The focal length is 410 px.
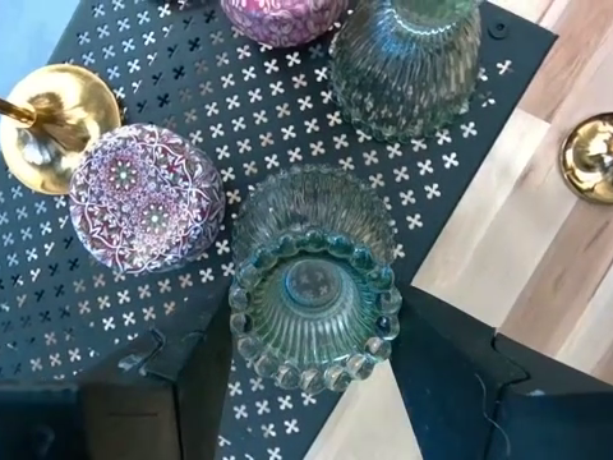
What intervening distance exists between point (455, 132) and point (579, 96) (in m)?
0.196

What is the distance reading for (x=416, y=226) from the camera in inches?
7.53

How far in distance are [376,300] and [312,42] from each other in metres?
0.150

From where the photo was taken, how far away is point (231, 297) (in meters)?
0.092

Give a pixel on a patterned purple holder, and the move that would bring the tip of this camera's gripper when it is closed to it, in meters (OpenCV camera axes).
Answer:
(144,198), offset (-0.064, -0.032, 0.048)

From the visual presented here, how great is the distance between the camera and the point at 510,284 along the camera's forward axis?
0.322 m

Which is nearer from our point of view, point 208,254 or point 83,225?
point 83,225

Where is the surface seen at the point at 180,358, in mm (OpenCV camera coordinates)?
(-20, 20, 64)

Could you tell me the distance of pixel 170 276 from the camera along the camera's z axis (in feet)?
0.658

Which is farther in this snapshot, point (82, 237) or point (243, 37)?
point (243, 37)

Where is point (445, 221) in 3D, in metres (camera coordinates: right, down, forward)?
(0.062, -0.004, 0.191)

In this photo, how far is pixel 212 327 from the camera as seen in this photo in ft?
0.254

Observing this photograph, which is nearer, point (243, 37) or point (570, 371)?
point (570, 371)

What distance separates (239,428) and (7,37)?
1559 millimetres

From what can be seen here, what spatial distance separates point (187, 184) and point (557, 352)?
0.301 metres

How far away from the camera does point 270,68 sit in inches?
7.93

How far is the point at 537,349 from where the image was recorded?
12.58 inches

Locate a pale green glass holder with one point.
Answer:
(314,293)

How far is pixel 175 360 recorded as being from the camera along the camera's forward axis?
0.063m
